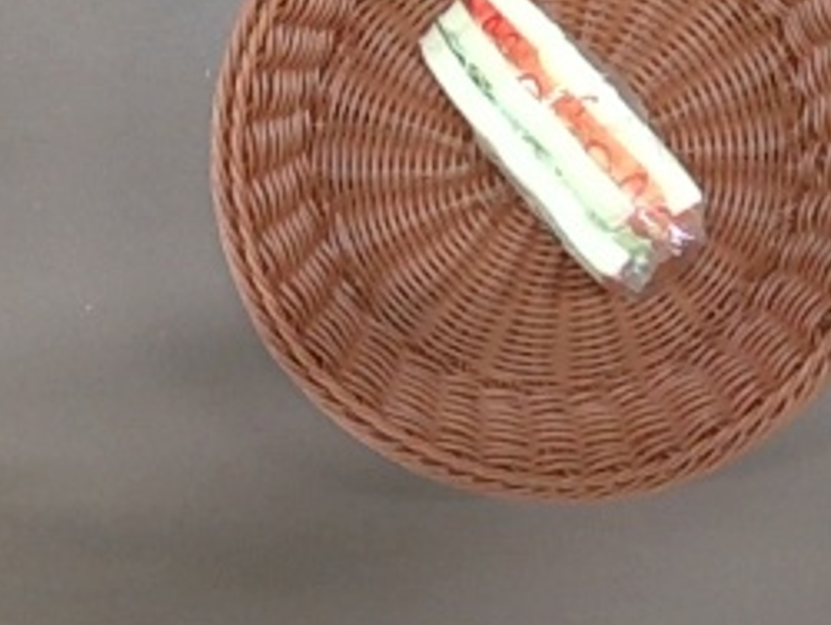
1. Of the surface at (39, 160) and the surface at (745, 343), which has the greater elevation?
surface at (745, 343)
